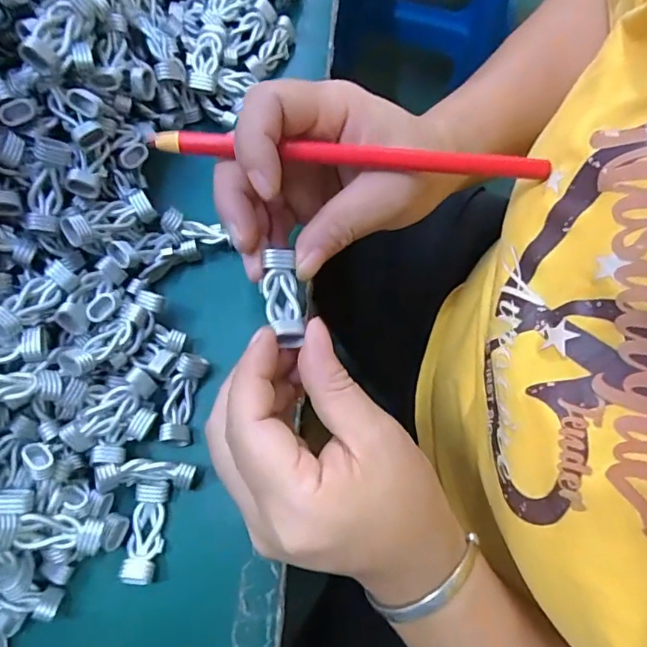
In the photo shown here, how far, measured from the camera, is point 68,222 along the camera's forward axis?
246 millimetres

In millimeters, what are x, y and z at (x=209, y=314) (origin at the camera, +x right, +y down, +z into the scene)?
(-63, -5, 282)

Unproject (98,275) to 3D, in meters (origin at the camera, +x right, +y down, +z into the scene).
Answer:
(-0.114, -0.024, 0.259)

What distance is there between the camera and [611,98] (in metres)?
0.200

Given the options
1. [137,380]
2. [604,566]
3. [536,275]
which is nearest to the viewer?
[604,566]

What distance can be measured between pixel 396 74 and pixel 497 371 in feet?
3.122

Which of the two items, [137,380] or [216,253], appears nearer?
[137,380]

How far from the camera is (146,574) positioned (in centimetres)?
23.2

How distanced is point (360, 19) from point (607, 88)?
87.5 cm

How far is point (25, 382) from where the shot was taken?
220 mm

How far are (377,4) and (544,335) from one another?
3.193 feet

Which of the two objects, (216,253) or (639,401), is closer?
(639,401)

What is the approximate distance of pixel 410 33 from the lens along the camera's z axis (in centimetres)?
99.6

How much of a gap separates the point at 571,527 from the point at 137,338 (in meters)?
0.204

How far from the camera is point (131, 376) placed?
23.9 cm

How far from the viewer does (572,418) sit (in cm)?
18.1

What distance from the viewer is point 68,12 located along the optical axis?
23.8 centimetres

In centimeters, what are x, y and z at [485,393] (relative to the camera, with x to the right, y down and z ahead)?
(7.4, 3.2, 23.2)

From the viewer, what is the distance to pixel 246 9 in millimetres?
310

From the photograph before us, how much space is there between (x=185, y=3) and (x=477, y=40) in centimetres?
90.4

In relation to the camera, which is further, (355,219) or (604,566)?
(355,219)

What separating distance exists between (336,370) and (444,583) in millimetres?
92

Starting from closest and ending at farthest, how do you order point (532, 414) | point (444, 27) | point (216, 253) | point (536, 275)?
point (532, 414) < point (536, 275) < point (216, 253) < point (444, 27)
